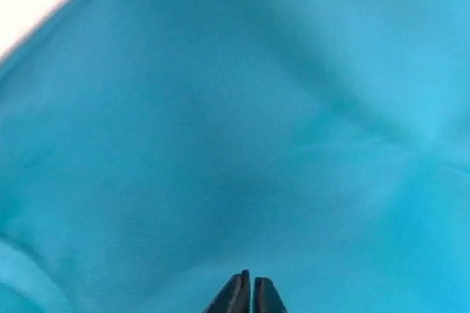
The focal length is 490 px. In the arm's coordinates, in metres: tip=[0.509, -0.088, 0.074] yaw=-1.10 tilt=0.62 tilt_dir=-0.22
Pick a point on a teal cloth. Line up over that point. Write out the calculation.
Teal cloth: pixel (286, 139)
Spot straight below the gripper: (204, 225)
Error right in the image ≈ 0.034 m
Error up in the image ≈ 0.032 m
Image right, in the arm's axes = (cos(yaw), sin(yaw)) = (cos(-1.10), sin(-1.10)) = (0.454, -0.891)
Image up, in the arm's axes = (-sin(yaw), cos(yaw)) = (0.891, 0.454)
Move = error right × image right + error up × image up = 0.034 × (0.454, -0.891) + 0.032 × (0.891, 0.454) = (0.044, -0.016) m
New position = tip + move = (0.509, -0.088) + (0.044, -0.016) = (0.553, -0.104) m
Distance to move = √(0.044² + (-0.016)²) = 0.047 m
Lined up before the move (within 0.02 m)? 0.047 ≥ 0.02, so no
